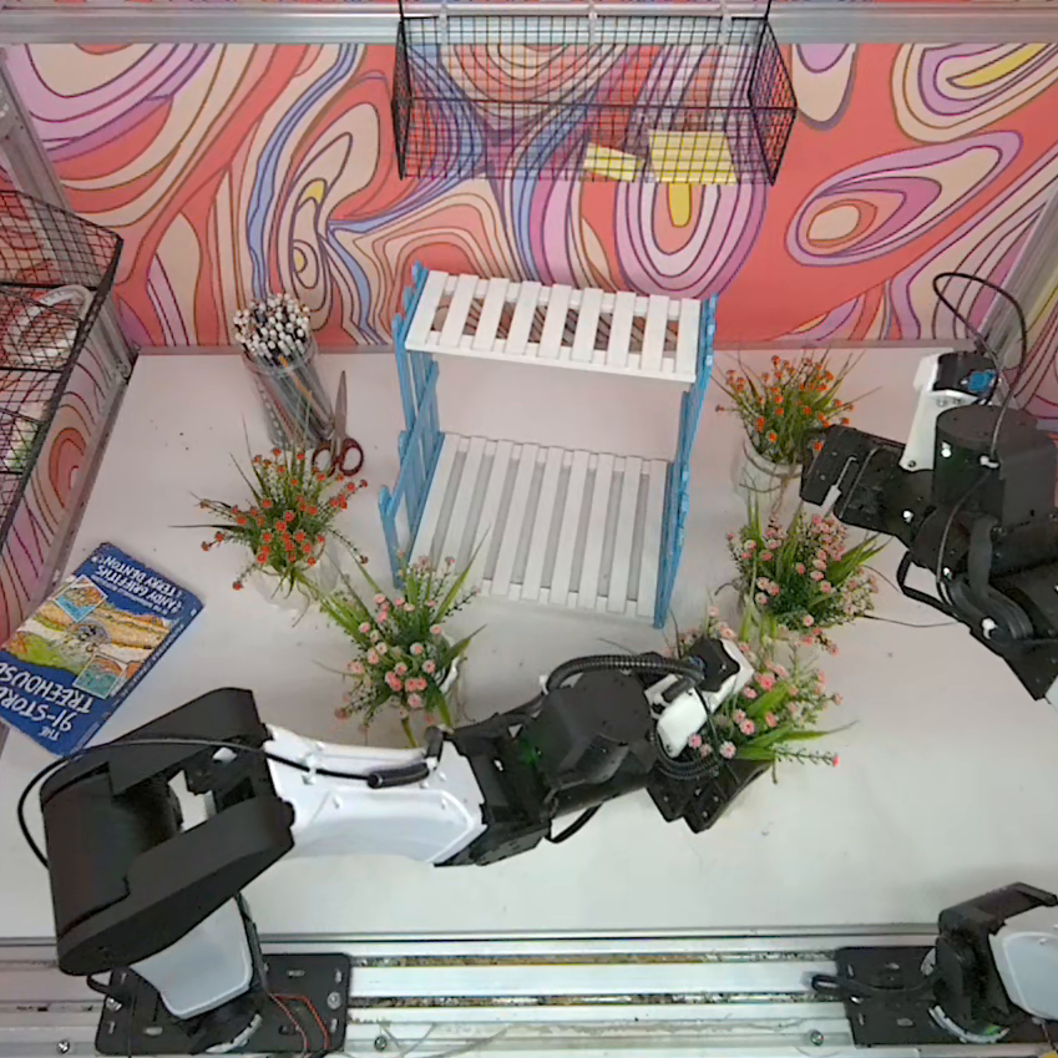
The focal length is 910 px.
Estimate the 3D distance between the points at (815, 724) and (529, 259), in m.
0.677
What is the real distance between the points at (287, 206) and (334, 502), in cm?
40.5
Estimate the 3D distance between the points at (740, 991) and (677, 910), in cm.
7.7
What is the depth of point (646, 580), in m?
0.984
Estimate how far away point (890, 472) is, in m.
0.679
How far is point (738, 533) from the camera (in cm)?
88.1
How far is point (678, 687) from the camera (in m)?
0.760
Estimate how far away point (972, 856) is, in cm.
82.9
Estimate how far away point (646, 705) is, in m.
0.633
